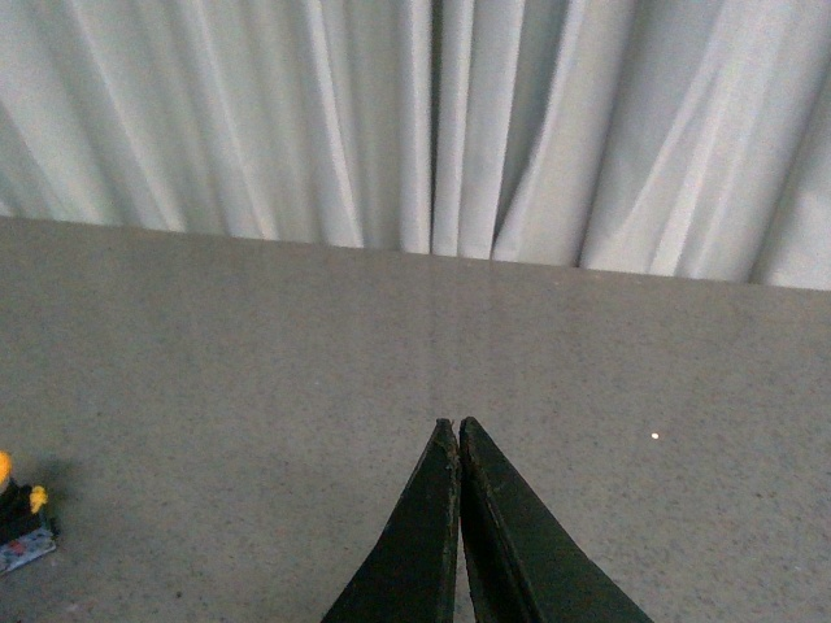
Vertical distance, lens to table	0.301 m
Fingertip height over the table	0.226 m
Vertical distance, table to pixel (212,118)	0.159 m
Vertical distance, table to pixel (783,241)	0.059 m
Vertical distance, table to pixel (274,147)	0.122 m
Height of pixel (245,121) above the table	0.155 m
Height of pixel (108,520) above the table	0.000 m
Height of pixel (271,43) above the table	0.237 m
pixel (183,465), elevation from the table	0.000 m
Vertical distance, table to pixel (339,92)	0.191 m
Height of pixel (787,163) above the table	0.137 m
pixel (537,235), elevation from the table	0.038 m
